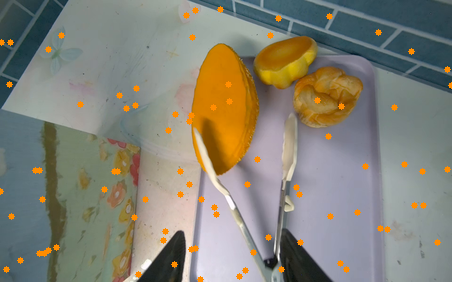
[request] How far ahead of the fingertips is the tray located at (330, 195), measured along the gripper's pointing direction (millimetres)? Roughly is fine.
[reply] 124 mm
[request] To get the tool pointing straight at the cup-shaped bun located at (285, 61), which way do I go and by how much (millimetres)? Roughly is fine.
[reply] 81 mm to the right, 88 mm up
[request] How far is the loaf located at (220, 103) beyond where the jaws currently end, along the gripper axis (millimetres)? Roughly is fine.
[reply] 163 mm
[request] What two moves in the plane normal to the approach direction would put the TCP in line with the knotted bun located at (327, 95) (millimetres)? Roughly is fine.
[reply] 138 mm to the right, 49 mm up
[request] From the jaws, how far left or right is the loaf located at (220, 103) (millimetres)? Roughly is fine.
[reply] 11 mm to the left
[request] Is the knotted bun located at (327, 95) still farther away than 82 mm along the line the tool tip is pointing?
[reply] yes
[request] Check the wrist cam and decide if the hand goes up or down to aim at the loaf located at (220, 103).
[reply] up
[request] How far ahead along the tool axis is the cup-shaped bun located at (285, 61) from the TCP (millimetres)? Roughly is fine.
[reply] 187 mm
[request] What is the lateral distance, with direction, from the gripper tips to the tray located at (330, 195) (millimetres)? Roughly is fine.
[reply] 155 mm to the right
